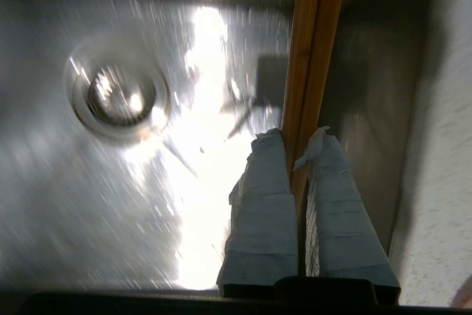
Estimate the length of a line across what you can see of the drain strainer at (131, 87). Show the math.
Physical size ≈ 12.1 cm
Opposite edges: (70, 95), (165, 84)
Size in pixels = sqrt((165 - 70)^2 + (95 - 84)^2) = 96 px
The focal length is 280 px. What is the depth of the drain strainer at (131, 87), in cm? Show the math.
Depth = focal length * physical size / size in pixels = 280 * 12.1 / 96 = 35.3 cm
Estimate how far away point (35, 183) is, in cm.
36.0
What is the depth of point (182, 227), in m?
0.376
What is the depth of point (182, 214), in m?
0.374
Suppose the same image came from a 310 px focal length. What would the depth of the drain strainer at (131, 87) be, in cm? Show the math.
Depth = focal length * physical size / size in pixels = 310 * 12.1 / 96 = 39.1 cm
